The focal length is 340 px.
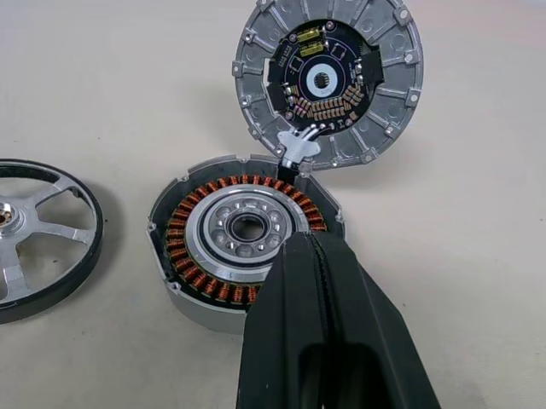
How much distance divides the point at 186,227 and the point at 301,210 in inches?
2.26

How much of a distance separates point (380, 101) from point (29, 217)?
17.0 cm

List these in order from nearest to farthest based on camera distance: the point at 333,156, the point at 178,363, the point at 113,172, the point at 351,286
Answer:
the point at 351,286
the point at 178,363
the point at 333,156
the point at 113,172

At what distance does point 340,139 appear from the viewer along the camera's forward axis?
172 mm

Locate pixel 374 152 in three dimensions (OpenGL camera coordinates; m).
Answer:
(0.052, 0.025, -0.166)

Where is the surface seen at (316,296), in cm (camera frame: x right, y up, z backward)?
(0.9, -1.8, -6.6)

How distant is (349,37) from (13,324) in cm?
19.9

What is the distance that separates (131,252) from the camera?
17.5 centimetres

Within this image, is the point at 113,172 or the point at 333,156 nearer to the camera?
the point at 333,156

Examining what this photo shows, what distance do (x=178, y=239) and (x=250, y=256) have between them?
0.036 m

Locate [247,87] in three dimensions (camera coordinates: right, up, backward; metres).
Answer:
(-0.011, 0.062, -0.180)

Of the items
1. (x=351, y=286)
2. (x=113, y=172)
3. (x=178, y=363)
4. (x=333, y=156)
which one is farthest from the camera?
(x=113, y=172)

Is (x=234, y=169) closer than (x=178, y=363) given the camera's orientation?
No

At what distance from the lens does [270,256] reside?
6.07 inches

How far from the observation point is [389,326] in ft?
0.207

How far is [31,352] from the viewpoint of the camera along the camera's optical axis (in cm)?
14.2

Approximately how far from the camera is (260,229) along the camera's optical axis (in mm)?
166

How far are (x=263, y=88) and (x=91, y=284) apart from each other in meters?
0.130

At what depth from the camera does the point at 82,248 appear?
170 mm

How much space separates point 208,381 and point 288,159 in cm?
11.3

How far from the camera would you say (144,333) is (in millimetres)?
150

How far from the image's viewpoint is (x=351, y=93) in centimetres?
16.4
